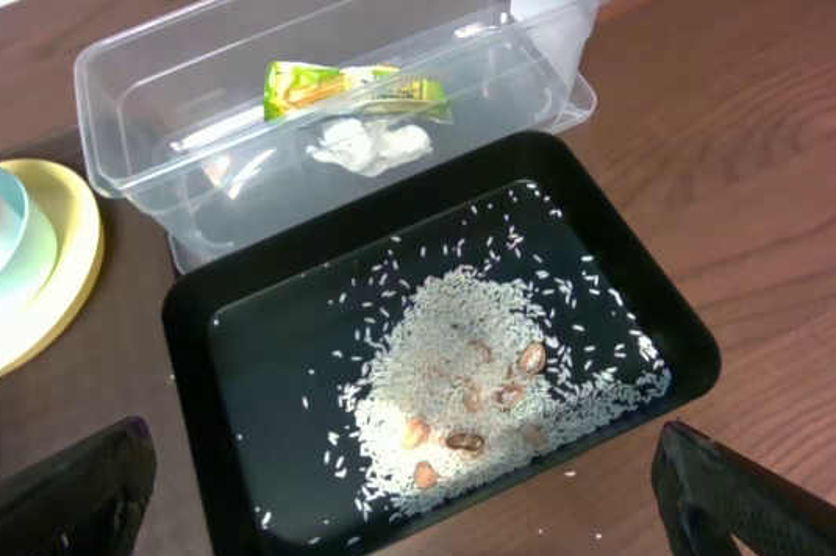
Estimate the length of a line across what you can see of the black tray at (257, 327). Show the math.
Real span ≈ 27.2 cm
Edge pixels: (192, 450), (648, 253)
Span in pixels = √((648 − 192)² + (450 − 253)²) = 497 px
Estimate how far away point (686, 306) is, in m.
0.264
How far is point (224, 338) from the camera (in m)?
0.327
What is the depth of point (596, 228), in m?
0.309
